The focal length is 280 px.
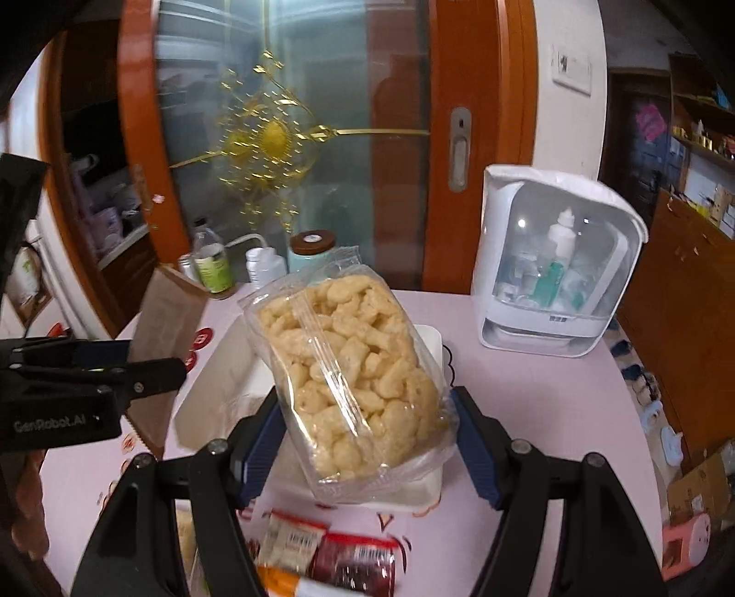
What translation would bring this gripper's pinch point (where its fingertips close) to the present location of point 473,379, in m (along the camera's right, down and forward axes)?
(0.164, 0.063, 0.283)

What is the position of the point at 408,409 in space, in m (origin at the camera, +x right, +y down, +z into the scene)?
(0.013, 0.031, 0.090)

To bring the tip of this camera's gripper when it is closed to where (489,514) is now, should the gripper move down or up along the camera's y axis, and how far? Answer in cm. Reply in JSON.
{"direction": "down", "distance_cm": 20.1}

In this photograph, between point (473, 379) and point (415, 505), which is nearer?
point (415, 505)

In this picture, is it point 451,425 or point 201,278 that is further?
point 201,278

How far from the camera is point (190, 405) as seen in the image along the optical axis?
298 millimetres

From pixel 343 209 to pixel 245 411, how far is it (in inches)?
16.74

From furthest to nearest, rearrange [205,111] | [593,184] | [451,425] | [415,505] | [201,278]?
[201,278] → [205,111] → [593,184] → [415,505] → [451,425]

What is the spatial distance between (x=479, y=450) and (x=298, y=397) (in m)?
0.063

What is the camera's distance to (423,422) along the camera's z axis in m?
0.089

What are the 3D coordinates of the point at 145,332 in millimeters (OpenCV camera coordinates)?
(-135, 10, 131)

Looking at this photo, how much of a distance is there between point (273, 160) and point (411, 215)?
0.305 m

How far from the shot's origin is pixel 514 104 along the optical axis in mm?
322

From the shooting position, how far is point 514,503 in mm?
49

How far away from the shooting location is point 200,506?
0.150ft

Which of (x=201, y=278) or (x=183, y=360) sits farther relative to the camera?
(x=201, y=278)

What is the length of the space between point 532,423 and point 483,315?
0.185 metres

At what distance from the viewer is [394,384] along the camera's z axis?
0.094 m

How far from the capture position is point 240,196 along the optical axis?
548 millimetres

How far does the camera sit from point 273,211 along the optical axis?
22.11 inches

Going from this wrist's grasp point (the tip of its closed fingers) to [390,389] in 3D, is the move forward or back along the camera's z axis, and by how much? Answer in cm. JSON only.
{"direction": "back", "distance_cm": 3.6}

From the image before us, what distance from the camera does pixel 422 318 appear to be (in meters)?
0.528

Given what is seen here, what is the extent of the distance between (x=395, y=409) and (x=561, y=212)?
0.405 metres

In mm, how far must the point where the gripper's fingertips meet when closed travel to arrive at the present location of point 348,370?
37

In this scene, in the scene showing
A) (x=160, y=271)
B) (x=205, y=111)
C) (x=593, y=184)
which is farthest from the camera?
(x=205, y=111)

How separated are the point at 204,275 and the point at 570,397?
76.3 centimetres

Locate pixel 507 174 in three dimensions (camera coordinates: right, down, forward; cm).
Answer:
(18.1, -18.5, 30.1)
